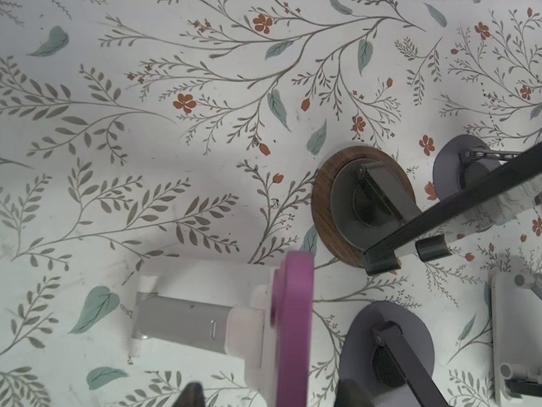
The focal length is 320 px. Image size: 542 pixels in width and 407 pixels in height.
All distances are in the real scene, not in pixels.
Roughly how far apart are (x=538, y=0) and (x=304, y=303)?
0.474m

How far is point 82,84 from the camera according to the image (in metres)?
0.225

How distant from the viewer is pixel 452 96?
31.2 centimetres

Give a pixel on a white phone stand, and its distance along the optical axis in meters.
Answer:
[201,314], 0.165 meters

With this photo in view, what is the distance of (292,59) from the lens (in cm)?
27.1

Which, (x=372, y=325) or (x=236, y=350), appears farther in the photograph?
(x=372, y=325)

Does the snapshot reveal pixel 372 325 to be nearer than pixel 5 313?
No

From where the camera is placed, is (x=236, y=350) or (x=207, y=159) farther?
(x=207, y=159)

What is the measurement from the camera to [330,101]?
27.4cm

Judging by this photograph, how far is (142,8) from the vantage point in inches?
9.64

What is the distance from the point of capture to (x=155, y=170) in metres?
0.228

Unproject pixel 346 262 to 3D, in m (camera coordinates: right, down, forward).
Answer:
(0.058, 0.044, 0.252)

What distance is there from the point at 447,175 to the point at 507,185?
19.8 centimetres

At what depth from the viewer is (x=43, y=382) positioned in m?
0.190

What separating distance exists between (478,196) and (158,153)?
7.62 inches

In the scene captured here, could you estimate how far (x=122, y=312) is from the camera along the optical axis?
0.207m

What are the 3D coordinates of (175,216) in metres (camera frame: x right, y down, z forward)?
(-0.067, 0.009, 0.226)

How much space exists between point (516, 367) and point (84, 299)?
0.331 metres
